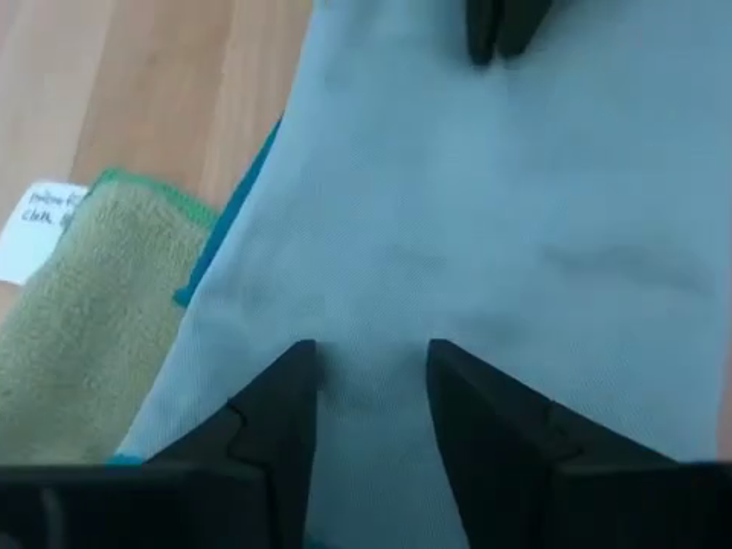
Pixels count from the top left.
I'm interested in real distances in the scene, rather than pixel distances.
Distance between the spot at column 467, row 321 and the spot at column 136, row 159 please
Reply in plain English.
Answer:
Measured in 3D, the distance from the spot at column 467, row 321 to the spot at column 136, row 159 is 11.0 cm.
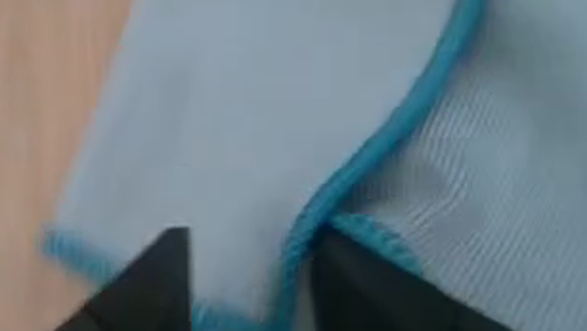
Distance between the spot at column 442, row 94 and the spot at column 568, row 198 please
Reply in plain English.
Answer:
Measured in 3D, the distance from the spot at column 442, row 94 to the spot at column 568, row 198 is 2.9 cm.
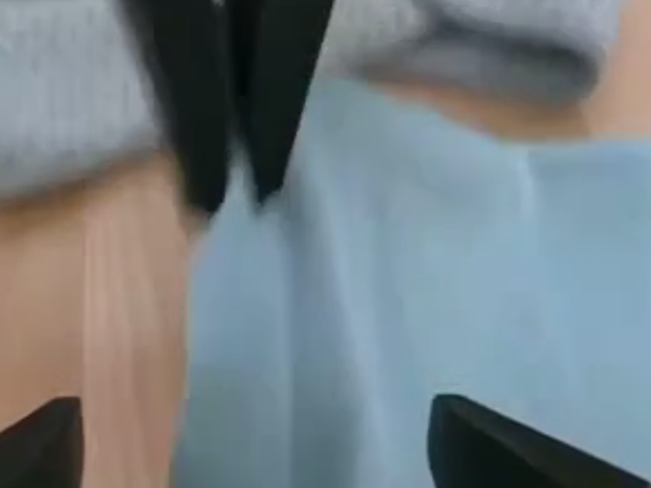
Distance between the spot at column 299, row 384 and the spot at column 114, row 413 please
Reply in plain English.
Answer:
Measured in 3D, the distance from the spot at column 299, row 384 to the spot at column 114, row 413 is 4.2 cm.
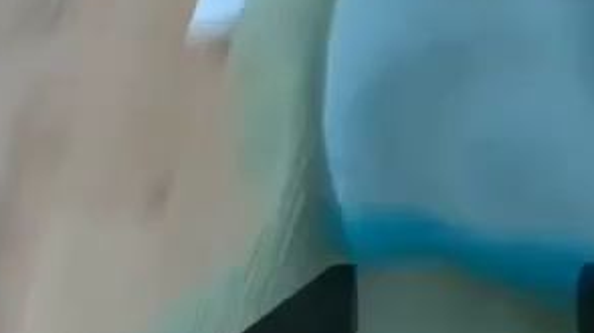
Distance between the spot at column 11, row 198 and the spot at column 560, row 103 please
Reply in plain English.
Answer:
Measured in 3D, the distance from the spot at column 11, row 198 to the spot at column 560, row 103 is 19.6 cm.
